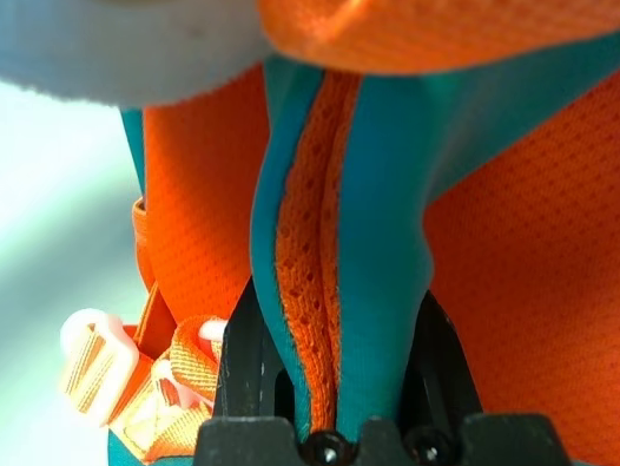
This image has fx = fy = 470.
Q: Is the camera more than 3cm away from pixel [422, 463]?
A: yes
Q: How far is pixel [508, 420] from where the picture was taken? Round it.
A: about 7cm
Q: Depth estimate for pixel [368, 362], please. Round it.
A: about 8cm
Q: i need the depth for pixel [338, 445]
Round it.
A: about 7cm
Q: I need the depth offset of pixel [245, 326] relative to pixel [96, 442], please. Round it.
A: about -13cm
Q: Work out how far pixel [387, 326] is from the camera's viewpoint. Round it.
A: about 7cm
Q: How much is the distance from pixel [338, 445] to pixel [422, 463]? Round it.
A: about 1cm
